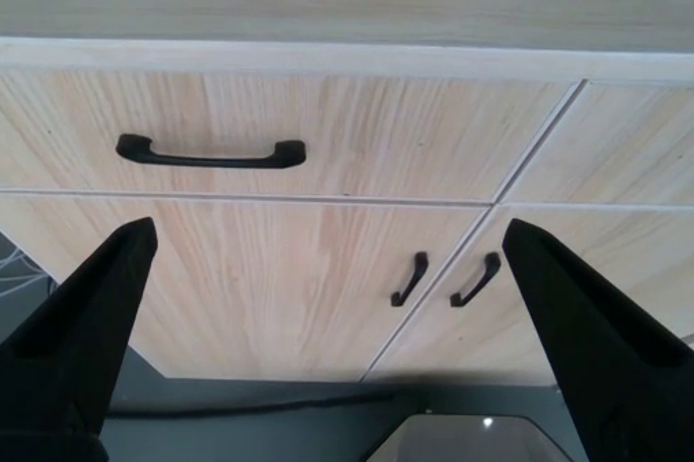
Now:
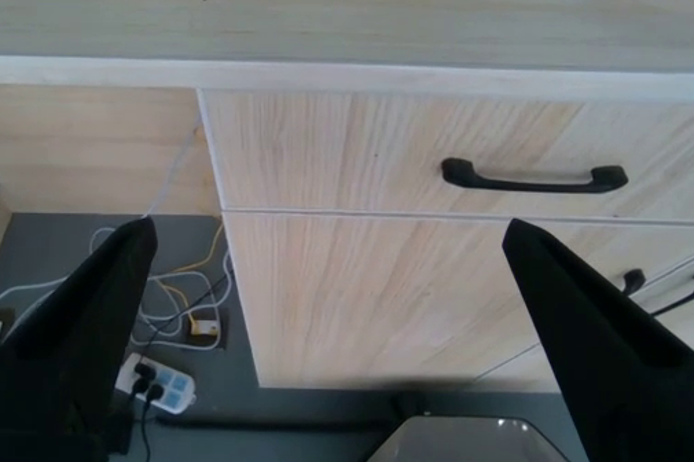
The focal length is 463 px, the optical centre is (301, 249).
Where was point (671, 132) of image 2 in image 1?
[315, 105]
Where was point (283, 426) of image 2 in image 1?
[189, 417]
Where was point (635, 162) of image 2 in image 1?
[312, 137]
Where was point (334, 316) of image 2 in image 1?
[166, 302]
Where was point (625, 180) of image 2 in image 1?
[304, 156]
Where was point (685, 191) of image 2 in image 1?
[389, 168]
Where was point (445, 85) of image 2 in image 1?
[44, 57]
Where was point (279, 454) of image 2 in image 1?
[182, 444]
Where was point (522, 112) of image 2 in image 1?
[149, 84]
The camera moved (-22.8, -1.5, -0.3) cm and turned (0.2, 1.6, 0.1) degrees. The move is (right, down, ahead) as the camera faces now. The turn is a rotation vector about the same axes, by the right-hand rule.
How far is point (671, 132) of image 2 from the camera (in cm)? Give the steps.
In image 1: (315, 105)
Lens distortion: small
Corrected for the turn = (315, 105) rotated by (-0.2, -1.6, -0.1) degrees = (302, 107)
Shift in x = 302 - 671 = -369 px
Pixels from centre = 302 - 301 = 1 px
Depth = (focal length · move right - pixels from centre · move ahead) / shift = (463 · (-22.8) - 1 · (-0.3)) / (-369) = (-10556.4 - (-0.3)) / (-369) = -10556.1 / (-369) = 28.6 cm
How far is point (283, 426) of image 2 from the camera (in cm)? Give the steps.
In image 1: (189, 417)
Lens distortion: small
Corrected for the turn = (189, 417) rotated by (-0.2, -1.6, -0.1) degrees = (175, 420)
Shift in x = 175 - 283 = -108 px
Pixels from centre = 175 - 301 = -126 px
Depth = (focal length · move right - pixels from centre · move ahead) / shift = (463 · (-22.8) - (-126) · (-0.3)) / (-108) = (-10556.4 - 37.8) / (-108) = -10594.2 / (-108) = 98.1 cm
